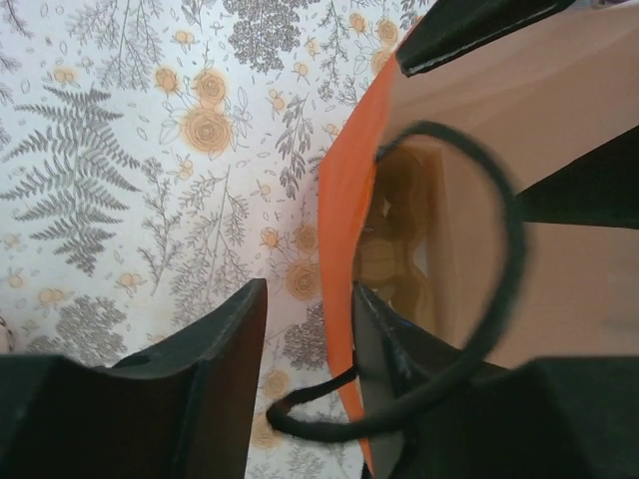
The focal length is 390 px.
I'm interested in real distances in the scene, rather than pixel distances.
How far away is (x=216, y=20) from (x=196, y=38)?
2.8 centimetres

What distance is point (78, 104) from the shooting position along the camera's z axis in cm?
32.6

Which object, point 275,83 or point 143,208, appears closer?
point 143,208

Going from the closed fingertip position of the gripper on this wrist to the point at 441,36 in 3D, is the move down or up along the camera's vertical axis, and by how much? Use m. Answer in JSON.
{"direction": "up", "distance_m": 0.077}

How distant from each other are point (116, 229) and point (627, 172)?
0.343 metres

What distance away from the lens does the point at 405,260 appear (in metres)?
0.389

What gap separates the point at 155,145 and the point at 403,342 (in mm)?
326

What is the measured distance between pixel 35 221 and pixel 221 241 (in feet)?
0.490

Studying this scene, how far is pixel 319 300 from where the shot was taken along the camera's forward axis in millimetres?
402

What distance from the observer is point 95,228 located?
32.8cm

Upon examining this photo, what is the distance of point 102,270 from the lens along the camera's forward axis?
1.077 feet

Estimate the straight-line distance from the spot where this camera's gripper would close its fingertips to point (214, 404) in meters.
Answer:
0.079

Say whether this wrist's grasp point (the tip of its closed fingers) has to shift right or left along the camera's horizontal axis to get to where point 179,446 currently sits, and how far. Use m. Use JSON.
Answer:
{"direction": "left", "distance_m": 0.019}

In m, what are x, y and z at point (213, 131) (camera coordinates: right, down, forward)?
(-0.093, -0.105, 0.368)

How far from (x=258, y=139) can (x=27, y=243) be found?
0.216m

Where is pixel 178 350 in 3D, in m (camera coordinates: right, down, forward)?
(-0.028, 0.022, 0.081)

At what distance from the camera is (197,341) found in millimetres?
87

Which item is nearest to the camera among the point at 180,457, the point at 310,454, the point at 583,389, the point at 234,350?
the point at 583,389

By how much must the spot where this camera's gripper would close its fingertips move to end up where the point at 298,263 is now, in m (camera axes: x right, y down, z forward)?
(-0.012, 0.003, 0.246)

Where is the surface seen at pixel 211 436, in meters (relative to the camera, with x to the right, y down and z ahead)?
(-0.018, 0.035, 0.071)

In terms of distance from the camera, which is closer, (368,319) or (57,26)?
(368,319)

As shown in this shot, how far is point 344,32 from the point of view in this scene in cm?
42.6

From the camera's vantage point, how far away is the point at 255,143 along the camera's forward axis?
383mm

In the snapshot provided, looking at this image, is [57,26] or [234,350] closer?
[234,350]

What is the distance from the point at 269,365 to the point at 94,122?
10.59 inches

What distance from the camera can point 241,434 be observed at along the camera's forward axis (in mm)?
99

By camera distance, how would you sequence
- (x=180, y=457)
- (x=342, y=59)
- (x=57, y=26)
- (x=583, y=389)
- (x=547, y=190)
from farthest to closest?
(x=342, y=59) → (x=57, y=26) → (x=547, y=190) → (x=180, y=457) → (x=583, y=389)
